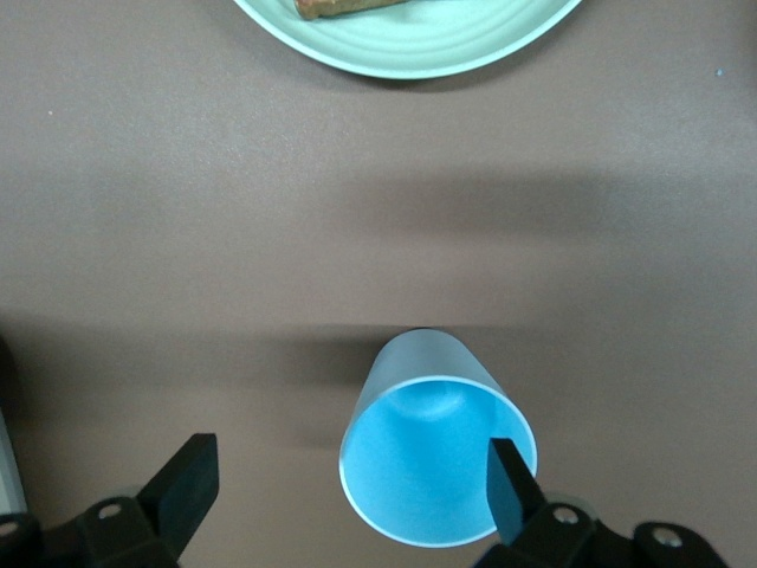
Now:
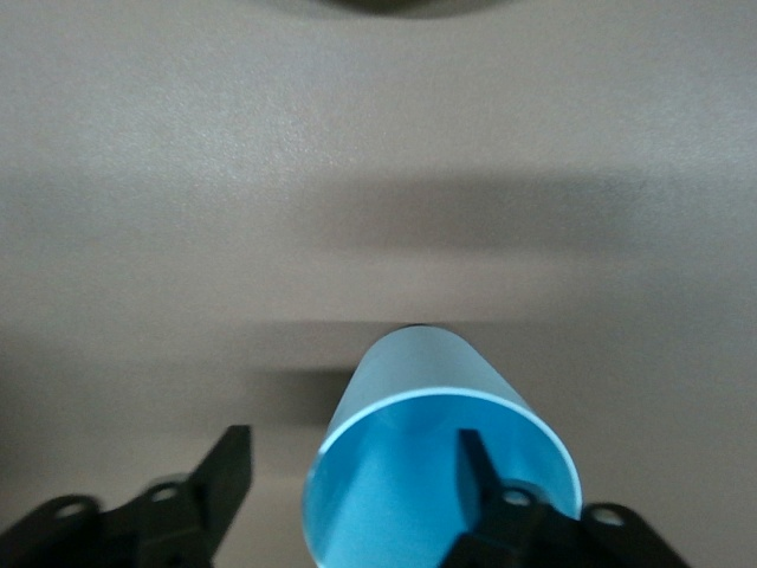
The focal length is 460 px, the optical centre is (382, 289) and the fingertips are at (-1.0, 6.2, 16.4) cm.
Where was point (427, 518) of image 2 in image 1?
[435, 486]
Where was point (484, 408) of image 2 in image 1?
[474, 394]
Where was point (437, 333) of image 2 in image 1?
[437, 334]
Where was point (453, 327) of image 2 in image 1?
[451, 329]
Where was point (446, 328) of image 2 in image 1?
[445, 331]
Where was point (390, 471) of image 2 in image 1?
[399, 442]
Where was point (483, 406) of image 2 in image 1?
[473, 392]
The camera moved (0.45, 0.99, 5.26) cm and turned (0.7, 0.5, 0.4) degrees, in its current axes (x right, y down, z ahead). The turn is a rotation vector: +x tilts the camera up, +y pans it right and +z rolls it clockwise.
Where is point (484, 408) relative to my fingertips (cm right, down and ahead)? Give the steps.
Match in image 1: (474, 394)
Lens distortion: small
With the camera's turn undone = (474, 394) rotated by (-0.7, -0.5, -0.4) degrees = (471, 399)
Disparity in x = 471 − 484 = -13 px
Pixels from centre = 471 − 382 = 89 px
Depth = (focal length × move right − pixels from centre × move ahead) / disparity = (460 × 0.45 − 89 × 5.26) / (-13) = (207 − 468.14) / (-13) = -261.14 / (-13) = 20.1 cm
Right of the camera = (x − centre x) × depth / focal length = (484 − 382) × 20.1 / 460 = 4.5 cm
Down from the camera = (y − centre y) × depth / focal length = (408 − 289) × 20.1 / 460 = 5.2 cm
From the fingertips = (right, down, depth) − fingertips = (4.5, 5.2, 20.1) − (-1.0, 6.2, 16.4) = (5.5, -1.0, 3.7) cm
Would the fingertips close on that exact spot? no
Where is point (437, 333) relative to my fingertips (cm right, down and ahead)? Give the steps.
Match in image 1: (437, 334)
Lens distortion: small
With the camera's turn undone = (437, 334) rotated by (-0.7, -0.5, -0.4) degrees = (433, 339)
Disparity in y = 339 − 333 = 6 px, too small to triangulate
Depth by eye ≈ 19.0 cm
Right of the camera = (x − centre x) × depth / focal length = (437 − 382) × 19.0 / 460 = 2.3 cm
Down from the camera = (y − centre y) × depth / focal length = (333 − 289) × 19.0 / 460 = 1.8 cm
From the fingertips = (right, down, depth) − fingertips = (2.3, 1.8, 19.0) − (-1.0, 6.2, 16.4) = (3.3, -4.4, 2.6) cm
Would the fingertips close on that exact spot? no
